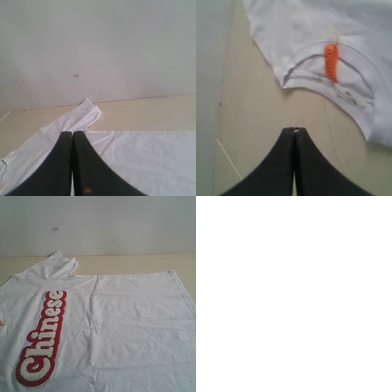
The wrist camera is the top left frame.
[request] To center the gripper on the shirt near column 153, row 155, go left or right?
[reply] It's right for the shirt near column 153, row 155.
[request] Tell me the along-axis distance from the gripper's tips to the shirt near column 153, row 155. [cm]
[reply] About 25.5 cm.
